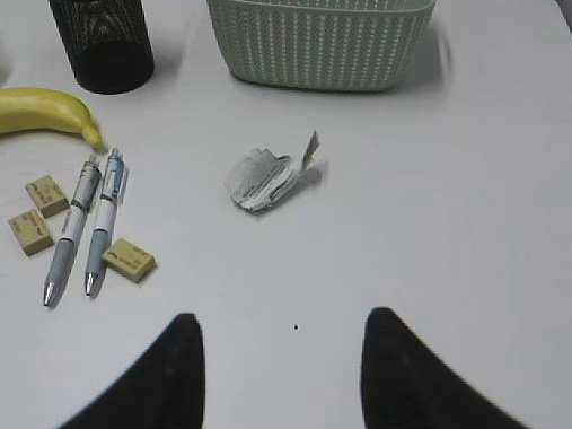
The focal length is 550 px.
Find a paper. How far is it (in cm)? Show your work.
Location: (267, 180)
Edge pixels: (255, 149), (294, 187)
Apparent size = sqrt((294 - 255)**2 + (187 - 149)**2) = 54 px
True size ~ 4.6 cm
Distance = focal length * true size / apparent size = 550 * 4.6 / 54 = 46.9 cm
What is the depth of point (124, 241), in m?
0.399
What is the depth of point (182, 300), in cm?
38.0
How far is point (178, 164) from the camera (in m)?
0.460
